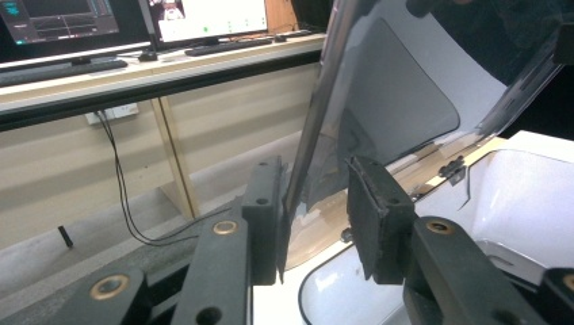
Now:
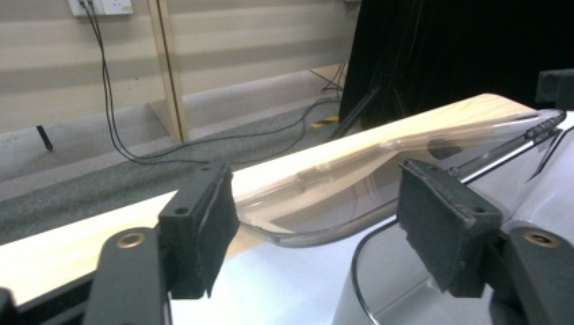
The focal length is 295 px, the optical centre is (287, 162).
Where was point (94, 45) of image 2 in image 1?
[107, 145]
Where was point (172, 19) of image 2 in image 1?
[173, 110]
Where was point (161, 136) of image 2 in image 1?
[173, 215]
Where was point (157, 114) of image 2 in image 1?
[168, 195]
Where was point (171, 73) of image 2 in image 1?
[176, 156]
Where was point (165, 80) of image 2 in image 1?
[172, 163]
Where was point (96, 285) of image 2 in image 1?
on the gripper
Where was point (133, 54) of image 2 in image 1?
[141, 146]
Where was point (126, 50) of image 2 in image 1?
[135, 144]
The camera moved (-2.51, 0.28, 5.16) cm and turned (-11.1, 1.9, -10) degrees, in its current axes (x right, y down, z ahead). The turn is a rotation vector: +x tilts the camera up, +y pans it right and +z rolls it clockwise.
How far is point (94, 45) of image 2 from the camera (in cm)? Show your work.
In image 1: (107, 145)
Lens distortion: small
Corrected for the turn = (107, 145) rotated by (11.1, -1.9, 10) degrees = (97, 51)
Disparity in y = 51 − 45 = 6 px, too small to triangulate
Depth ≈ 97.5 cm
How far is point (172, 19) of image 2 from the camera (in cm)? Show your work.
In image 1: (173, 110)
Lens distortion: small
Corrected for the turn = (173, 110) rotated by (11.1, -1.9, 10) degrees = (171, 25)
Disparity in y = 25 − 19 = 6 px, too small to triangulate
Depth ≈ 109.6 cm
